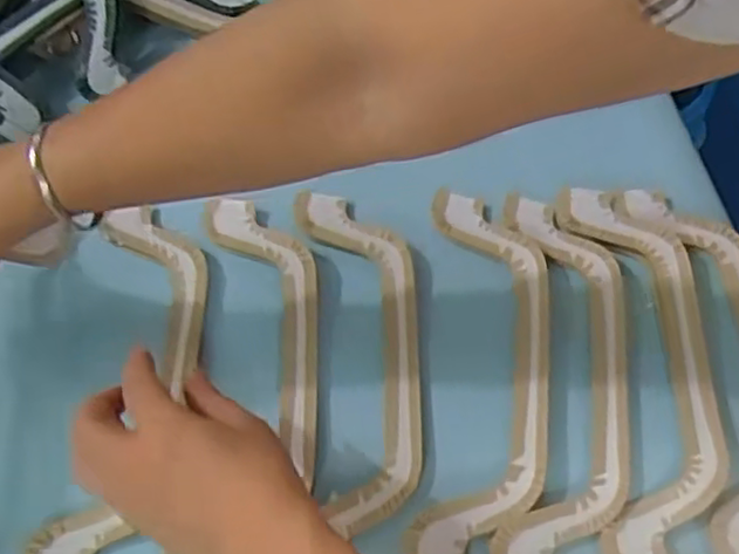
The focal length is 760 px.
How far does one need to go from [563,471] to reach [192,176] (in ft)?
0.925

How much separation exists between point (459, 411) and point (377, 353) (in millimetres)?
70

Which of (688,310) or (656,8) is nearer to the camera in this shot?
(656,8)

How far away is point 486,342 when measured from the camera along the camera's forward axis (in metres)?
0.513

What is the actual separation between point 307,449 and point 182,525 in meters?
0.133

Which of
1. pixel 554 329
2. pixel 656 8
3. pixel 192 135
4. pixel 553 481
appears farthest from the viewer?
pixel 554 329

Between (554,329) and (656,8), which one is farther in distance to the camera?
(554,329)

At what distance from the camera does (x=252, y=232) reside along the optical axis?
21.60 inches

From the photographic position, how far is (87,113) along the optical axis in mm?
367

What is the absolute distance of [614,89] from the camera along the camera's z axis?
302mm

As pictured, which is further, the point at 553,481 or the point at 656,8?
the point at 553,481

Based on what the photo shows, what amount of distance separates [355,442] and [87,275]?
8.57 inches

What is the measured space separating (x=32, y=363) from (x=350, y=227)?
0.749 ft

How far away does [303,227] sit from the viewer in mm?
547

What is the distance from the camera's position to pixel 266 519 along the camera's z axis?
336mm

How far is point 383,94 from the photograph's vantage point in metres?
0.330

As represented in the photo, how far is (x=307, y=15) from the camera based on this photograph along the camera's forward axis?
315 mm

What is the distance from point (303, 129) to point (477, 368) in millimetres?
226

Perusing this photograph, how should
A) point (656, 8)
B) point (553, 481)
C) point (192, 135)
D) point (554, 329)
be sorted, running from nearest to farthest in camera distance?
point (656, 8), point (192, 135), point (553, 481), point (554, 329)

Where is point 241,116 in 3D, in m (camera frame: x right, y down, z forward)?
(-0.055, -0.070, 0.342)

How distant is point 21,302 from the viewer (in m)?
0.526

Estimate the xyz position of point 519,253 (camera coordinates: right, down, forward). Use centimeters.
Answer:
(10.7, -1.7, 53.7)

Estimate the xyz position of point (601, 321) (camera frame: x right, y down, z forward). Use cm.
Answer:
(16.1, 3.1, 51.7)
